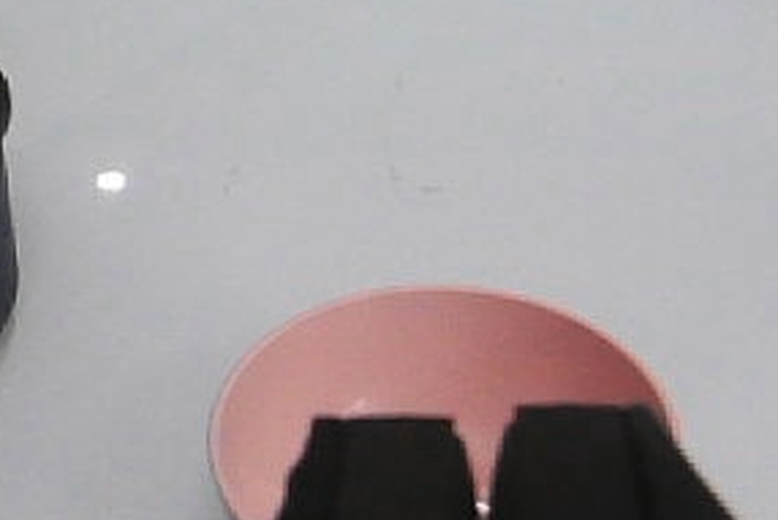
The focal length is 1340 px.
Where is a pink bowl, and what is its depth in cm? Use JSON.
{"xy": [463, 355], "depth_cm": 43.6}
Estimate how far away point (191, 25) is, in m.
0.75
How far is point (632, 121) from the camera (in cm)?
67.2
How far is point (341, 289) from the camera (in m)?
0.54
